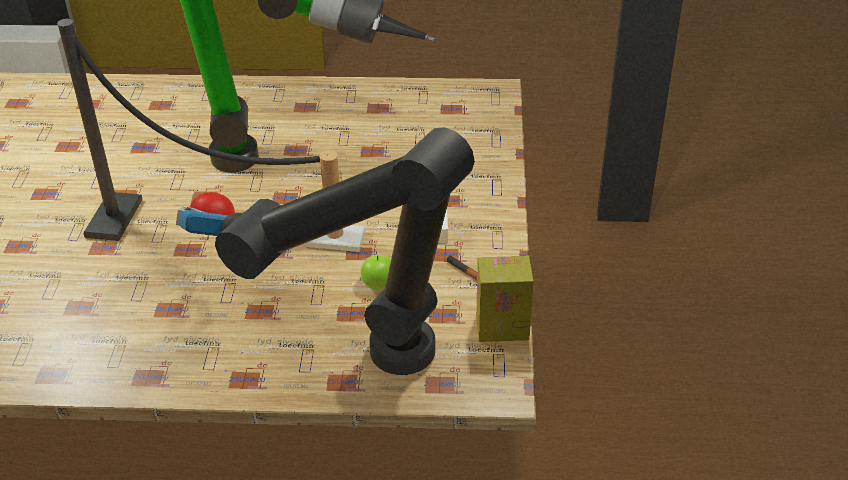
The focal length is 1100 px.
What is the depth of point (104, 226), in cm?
197.4
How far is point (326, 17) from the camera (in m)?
1.988
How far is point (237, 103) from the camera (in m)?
2.056
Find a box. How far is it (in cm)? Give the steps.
Location: (504, 298)
Opposite edges: (505, 256), (505, 340)
Size in pixels = 340 − 256 = 84 px
Physical size ≈ 14.0 cm
Distance from the camera = focal length × physical size / size in pixels = 1100 × 14.0 / 84 = 183.3 cm
